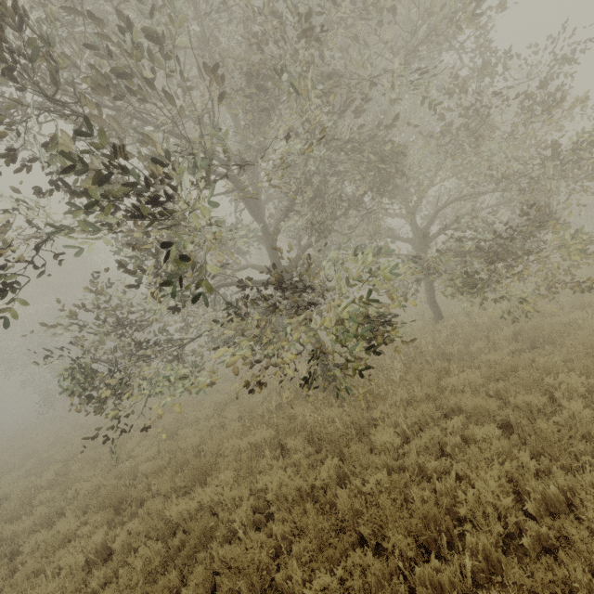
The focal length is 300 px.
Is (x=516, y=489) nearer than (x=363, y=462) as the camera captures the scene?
Yes

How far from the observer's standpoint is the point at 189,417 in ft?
39.2

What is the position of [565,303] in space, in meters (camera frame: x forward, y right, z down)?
(9.63, 8.71, 0.20)

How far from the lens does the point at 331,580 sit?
11.4 ft

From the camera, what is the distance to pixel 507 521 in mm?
3656

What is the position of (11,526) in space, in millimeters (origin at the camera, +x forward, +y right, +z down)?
(7516, -7222, 5813)

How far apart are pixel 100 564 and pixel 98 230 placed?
6487 millimetres

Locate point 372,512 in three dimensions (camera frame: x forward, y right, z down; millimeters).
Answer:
(4328, 1102, 3145)

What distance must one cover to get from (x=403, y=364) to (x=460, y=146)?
635cm

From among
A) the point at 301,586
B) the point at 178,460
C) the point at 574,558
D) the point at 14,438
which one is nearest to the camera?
the point at 574,558

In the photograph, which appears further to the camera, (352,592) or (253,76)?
(253,76)

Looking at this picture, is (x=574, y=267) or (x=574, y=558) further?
(x=574, y=267)

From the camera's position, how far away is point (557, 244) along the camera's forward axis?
21.6 ft

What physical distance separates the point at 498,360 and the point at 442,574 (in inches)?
245

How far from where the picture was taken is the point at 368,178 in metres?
8.98

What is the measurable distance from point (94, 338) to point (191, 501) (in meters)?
4.88

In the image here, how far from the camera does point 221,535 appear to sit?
4.97 m

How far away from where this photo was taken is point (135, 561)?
4.70 metres

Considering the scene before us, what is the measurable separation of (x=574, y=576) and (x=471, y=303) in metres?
6.78

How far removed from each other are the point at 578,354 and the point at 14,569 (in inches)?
521

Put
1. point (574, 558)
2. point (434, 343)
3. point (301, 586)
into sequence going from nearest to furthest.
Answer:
1. point (574, 558)
2. point (301, 586)
3. point (434, 343)

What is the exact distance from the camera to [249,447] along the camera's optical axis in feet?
24.5

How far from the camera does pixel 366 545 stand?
14.0 feet
